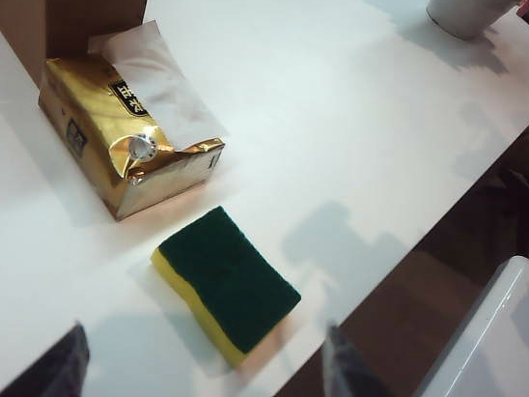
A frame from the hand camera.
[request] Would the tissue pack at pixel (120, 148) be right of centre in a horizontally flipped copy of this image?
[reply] Yes
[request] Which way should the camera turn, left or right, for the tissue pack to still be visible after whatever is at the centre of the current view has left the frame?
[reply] Left
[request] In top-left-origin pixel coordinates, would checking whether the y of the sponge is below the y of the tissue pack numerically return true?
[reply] No
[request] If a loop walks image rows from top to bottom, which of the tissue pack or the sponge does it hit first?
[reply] The tissue pack
